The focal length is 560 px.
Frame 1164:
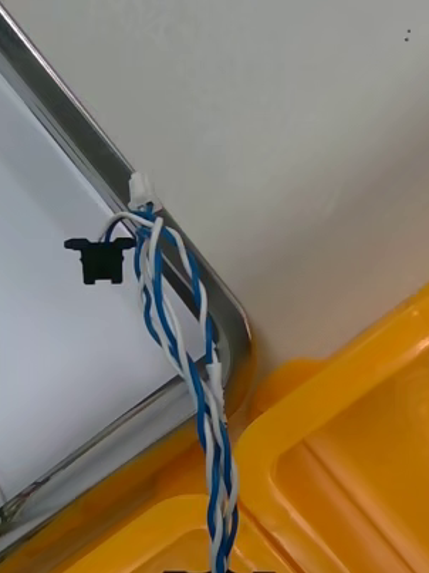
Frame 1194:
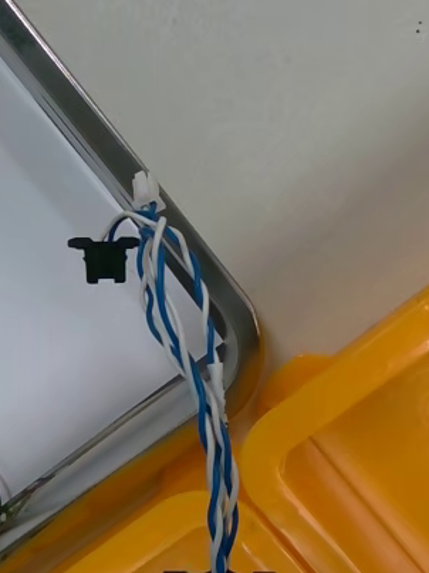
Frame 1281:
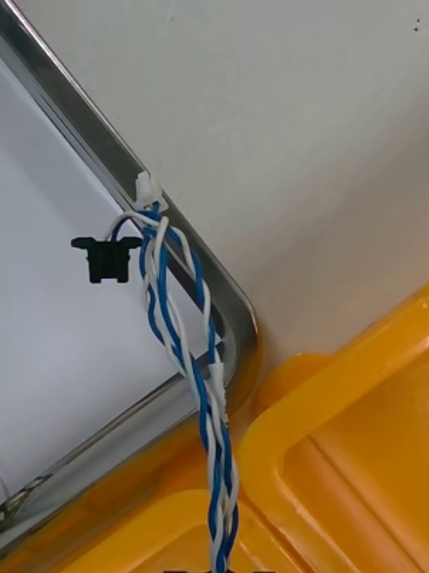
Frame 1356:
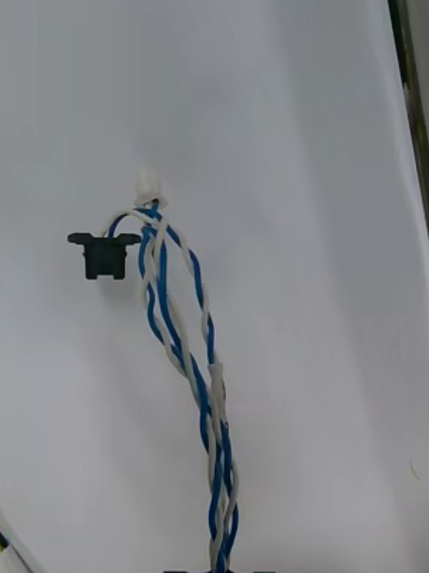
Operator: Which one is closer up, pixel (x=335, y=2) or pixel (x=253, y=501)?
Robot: pixel (x=335, y=2)
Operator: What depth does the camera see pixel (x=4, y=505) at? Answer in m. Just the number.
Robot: 0.169
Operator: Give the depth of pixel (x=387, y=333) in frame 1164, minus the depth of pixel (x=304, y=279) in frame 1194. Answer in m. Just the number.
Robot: -0.064
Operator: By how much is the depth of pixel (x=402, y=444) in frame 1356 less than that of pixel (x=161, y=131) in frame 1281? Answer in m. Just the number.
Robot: 0.091
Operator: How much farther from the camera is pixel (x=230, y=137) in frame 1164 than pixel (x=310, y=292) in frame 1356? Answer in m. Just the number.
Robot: 0.102
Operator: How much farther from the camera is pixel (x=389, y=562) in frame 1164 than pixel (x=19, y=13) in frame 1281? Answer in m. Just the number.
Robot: 0.057
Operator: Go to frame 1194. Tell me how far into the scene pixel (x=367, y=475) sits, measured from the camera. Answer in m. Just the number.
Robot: 0.268
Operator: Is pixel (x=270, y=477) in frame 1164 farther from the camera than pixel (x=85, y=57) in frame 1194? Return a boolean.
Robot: false
